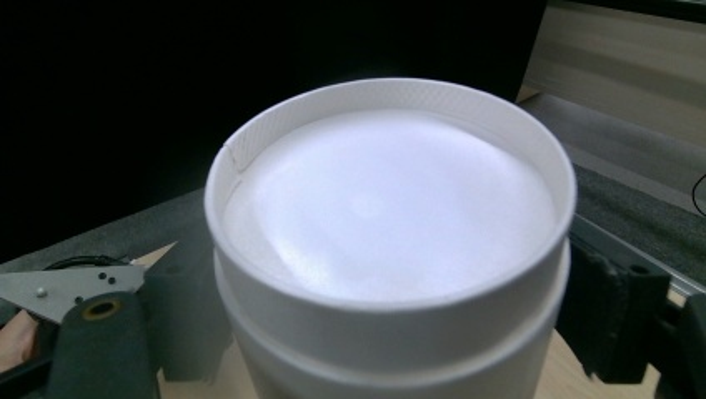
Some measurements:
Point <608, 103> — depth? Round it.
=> Its depth is about 1.4 m.
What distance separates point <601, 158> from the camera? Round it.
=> Estimated at 1.6 m.
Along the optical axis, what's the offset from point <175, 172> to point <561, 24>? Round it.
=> 0.6 m more distance.
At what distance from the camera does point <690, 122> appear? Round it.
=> I'd estimate 1.2 m.
